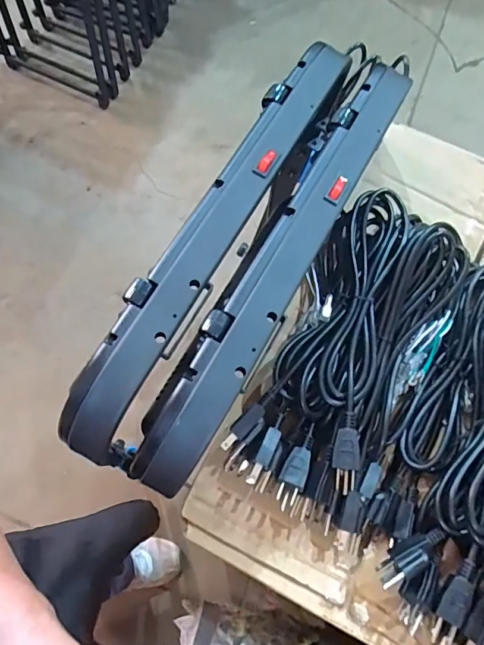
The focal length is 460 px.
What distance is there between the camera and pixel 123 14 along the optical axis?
5.861ft

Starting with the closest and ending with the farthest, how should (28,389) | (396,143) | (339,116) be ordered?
(339,116) → (396,143) → (28,389)

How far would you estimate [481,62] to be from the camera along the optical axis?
1808 millimetres

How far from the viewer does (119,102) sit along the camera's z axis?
1.749 metres

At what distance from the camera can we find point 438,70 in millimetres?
1799

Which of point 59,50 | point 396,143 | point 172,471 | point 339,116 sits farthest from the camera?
point 59,50

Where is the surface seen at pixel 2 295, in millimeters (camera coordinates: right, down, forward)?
(-793, -89, 1527)

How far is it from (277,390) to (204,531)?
0.482 ft

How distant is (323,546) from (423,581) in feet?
0.295

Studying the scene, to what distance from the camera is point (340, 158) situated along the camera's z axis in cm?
40.6

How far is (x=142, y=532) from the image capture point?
3.039ft

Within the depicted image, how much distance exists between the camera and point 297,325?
1.629 ft

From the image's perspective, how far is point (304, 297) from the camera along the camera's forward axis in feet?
1.669

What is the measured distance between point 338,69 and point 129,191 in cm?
130.4

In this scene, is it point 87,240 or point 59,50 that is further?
point 59,50

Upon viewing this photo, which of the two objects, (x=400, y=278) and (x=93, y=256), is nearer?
(x=400, y=278)

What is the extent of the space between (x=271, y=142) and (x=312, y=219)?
0.087 meters

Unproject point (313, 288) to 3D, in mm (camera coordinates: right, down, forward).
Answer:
(77, -37, 494)

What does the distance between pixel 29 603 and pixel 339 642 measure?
33.0 centimetres

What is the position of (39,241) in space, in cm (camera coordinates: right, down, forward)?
(-70.0, -28.1, 159.7)

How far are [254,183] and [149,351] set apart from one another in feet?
0.564

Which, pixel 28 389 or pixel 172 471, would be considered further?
pixel 28 389

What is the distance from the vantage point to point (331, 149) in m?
0.408
